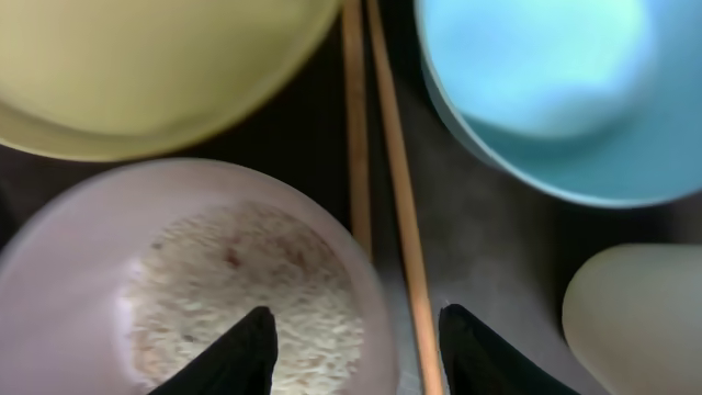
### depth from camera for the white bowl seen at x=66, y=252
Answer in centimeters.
About 12.4 centimeters

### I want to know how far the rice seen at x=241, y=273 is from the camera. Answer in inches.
About 5.3 inches

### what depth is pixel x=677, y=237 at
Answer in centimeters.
About 14.7 centimeters

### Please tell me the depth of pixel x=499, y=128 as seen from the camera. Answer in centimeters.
About 14.5 centimeters

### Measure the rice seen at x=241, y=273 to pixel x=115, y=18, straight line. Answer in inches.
About 4.6 inches

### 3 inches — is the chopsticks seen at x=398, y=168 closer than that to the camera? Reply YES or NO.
NO

